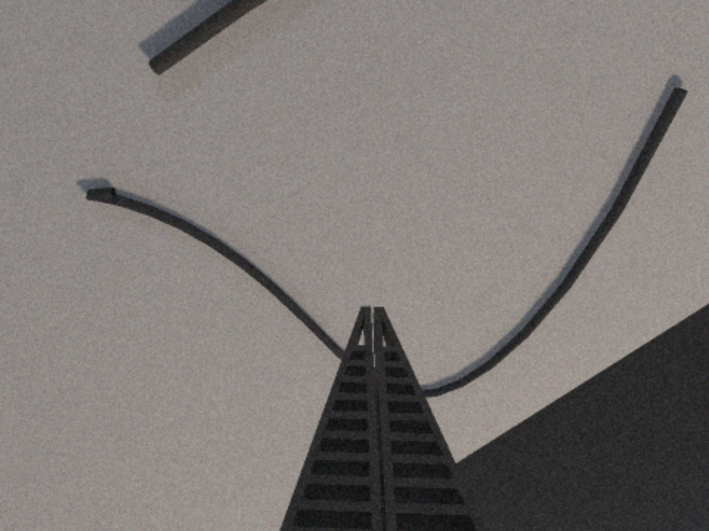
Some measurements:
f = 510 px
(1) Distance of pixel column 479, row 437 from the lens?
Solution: 31.5 cm
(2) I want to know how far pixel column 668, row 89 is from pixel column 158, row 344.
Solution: 24.6 cm
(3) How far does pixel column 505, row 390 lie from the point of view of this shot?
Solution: 28.7 cm
